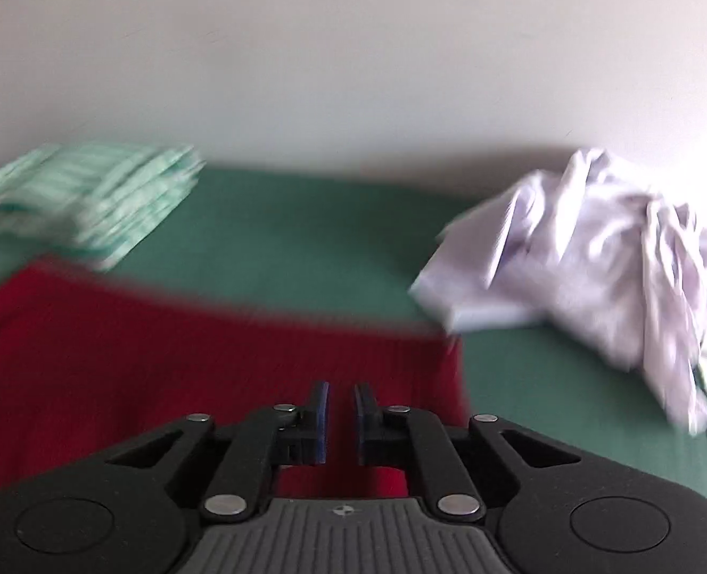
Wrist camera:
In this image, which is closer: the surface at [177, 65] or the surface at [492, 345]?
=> the surface at [492, 345]
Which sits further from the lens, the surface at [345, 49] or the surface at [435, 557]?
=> the surface at [345, 49]
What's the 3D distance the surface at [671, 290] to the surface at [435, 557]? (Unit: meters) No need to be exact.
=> 0.30 m
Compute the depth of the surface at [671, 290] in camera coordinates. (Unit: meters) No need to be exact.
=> 0.24 m
